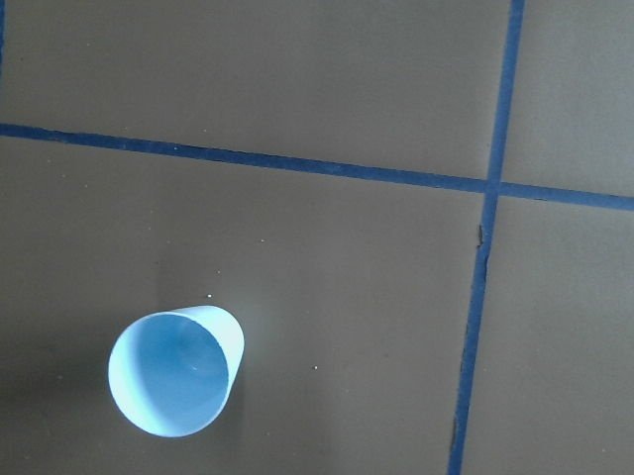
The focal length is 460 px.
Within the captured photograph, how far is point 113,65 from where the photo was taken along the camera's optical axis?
35.1 centimetres

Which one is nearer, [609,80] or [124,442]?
[609,80]

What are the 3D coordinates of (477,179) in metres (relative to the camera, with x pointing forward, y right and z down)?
(0.335, 0.117, -0.041)

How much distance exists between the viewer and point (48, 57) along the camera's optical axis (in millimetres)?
354

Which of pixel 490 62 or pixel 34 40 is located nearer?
pixel 490 62

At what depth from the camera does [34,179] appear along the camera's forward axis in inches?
14.02

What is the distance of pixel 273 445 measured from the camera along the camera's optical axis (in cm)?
34.7

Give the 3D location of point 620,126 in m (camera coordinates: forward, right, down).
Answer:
(0.329, 0.218, -0.079)

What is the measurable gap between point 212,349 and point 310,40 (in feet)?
0.800

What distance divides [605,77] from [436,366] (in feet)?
0.797

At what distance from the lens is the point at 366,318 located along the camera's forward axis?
0.342 m

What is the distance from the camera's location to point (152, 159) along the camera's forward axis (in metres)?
0.350

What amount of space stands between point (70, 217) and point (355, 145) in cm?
22.5

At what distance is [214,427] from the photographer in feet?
1.147

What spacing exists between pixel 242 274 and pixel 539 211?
0.734 feet

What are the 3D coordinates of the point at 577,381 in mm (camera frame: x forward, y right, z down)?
(333, 189, 106)

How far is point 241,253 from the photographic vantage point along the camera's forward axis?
34.6 cm

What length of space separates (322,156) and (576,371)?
0.243 m

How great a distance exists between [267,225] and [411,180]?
112 millimetres

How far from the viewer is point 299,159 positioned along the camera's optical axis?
34.2cm
